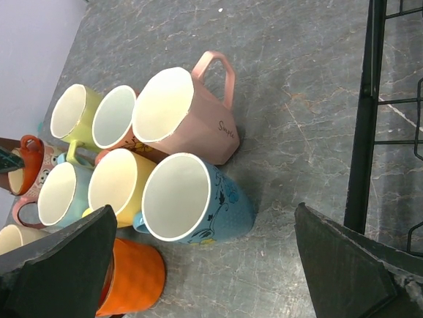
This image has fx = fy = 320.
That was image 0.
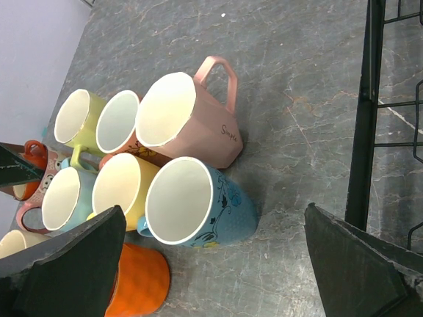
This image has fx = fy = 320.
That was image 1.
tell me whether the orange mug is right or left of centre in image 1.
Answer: left
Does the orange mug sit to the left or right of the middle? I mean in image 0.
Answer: left
